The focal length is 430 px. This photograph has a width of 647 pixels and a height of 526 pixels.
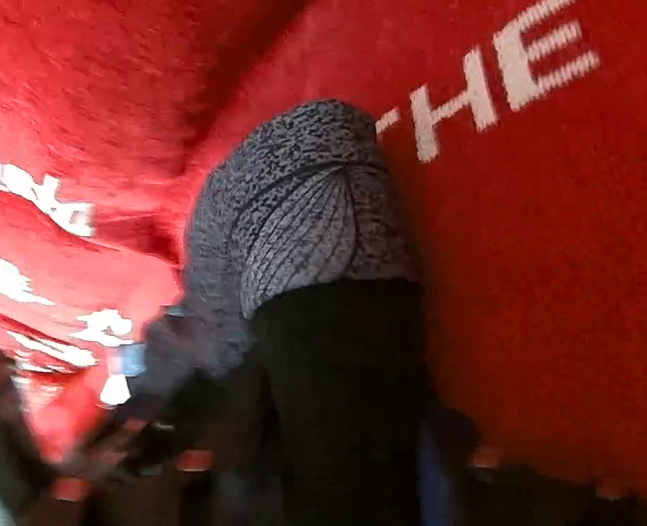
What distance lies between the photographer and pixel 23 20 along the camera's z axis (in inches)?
6.34

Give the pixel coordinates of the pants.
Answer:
[350, 457]

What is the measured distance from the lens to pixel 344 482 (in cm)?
10.7

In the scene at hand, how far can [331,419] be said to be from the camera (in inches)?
4.44

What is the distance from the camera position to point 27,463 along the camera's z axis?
16.2cm

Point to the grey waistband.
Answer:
[302,209]

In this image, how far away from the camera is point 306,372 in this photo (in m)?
0.118

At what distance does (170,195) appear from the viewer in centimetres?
34.9
